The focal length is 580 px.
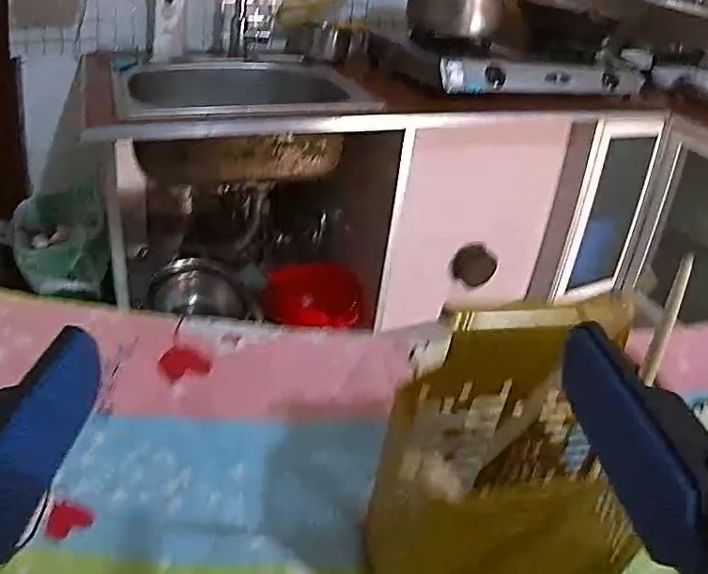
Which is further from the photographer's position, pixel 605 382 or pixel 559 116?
pixel 559 116

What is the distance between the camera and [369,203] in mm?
1290

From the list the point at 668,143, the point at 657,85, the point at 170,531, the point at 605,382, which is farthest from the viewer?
the point at 657,85

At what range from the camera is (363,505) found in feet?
1.15

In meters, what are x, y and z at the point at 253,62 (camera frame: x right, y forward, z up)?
(-0.242, 1.299, 0.533)

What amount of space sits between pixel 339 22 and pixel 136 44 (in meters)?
0.54

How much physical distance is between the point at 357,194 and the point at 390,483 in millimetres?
1087

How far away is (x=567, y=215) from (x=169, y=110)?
107.4 centimetres

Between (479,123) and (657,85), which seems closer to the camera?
(479,123)

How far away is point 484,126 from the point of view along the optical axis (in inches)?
48.97

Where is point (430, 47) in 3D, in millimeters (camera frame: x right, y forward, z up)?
(181, 1248, 546)

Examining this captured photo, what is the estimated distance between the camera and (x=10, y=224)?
120.8 cm

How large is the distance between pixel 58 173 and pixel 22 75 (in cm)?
28.4

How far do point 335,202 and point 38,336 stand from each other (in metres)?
1.05

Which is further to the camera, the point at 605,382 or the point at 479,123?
the point at 479,123

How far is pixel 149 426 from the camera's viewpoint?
0.38 metres

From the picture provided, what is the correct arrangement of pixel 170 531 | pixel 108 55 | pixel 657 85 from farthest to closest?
pixel 657 85
pixel 108 55
pixel 170 531

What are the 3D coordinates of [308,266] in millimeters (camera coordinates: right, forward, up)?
(-113, 1452, 50)

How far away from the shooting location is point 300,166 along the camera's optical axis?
3.704ft

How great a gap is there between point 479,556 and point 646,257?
1647 mm

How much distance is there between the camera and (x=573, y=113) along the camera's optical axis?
1260mm

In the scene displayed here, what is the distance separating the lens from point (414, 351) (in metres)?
0.48

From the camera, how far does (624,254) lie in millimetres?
1705
